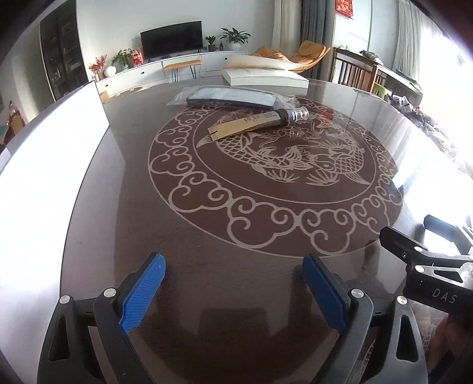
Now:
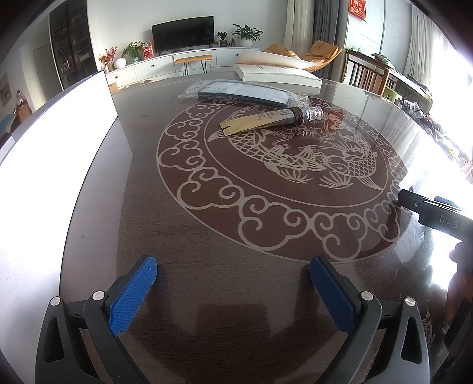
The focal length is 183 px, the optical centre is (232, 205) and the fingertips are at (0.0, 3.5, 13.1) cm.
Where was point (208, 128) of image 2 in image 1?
[197, 134]
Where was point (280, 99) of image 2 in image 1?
[267, 101]
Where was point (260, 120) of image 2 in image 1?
[247, 123]
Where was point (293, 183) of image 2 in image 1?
[279, 182]
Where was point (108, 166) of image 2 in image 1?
[102, 175]
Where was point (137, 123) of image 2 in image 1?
[129, 132]
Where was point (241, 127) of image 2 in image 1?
[229, 131]
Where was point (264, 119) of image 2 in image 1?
[250, 122]
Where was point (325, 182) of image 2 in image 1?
[311, 181]
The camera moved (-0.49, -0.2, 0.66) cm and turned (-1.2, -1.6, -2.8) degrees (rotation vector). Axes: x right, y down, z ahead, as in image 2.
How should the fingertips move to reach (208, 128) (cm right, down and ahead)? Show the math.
Match in image 1: (197, 134)
Lens distortion: small
Without the rotation = (197, 134) rotated by (1.2, 1.6, 2.8) degrees = (206, 128)
Shift in x = 206 - 208 = -2 px, too small to triangulate
Depth ≈ 21.2 cm
Right of the camera ≈ -2.9 cm
Down from the camera ≈ -9.5 cm
Offset = (right, down, depth) - fingertips = (-2.9, -9.5, 21.2) - (0.0, 3.5, 13.1) = (-2.9, -13.0, 8.1) cm
Between the fingers? no
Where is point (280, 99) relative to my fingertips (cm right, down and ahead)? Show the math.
Match in image 1: (267, 101)
Lens distortion: too large to triangulate
Depth ≈ 25.7 cm
Right of the camera ≈ 8.1 cm
Down from the camera ≈ -17.5 cm
Offset = (right, down, depth) - fingertips = (8.1, -17.5, 25.7) - (0.0, 3.5, 13.1) = (8.1, -21.0, 12.6) cm
Between the fingers? no
